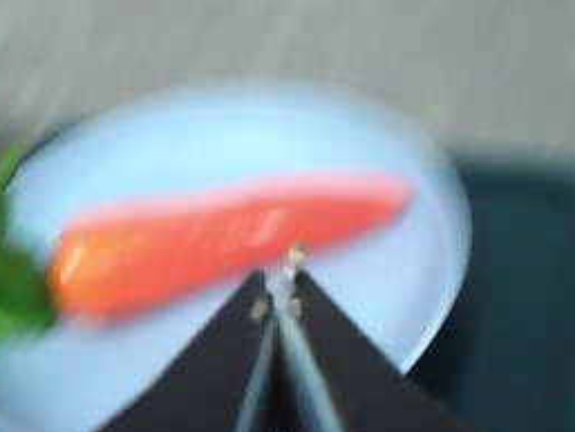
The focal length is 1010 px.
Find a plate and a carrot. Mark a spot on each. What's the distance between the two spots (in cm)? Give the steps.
Plate: at (27, 397), depth ≈ 36.3 cm
Carrot: at (133, 256), depth ≈ 37.1 cm
Difference across the image ≈ 6.1 cm
Depth difference = 37.1 - 36.3 = 0.8 cm
Distance = √(difference across the image² + depth difference²) = √(6.1² + 0.8²) = 6.2 cm
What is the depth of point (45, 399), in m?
0.36
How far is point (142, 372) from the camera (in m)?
0.37
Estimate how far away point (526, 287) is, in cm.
38.4
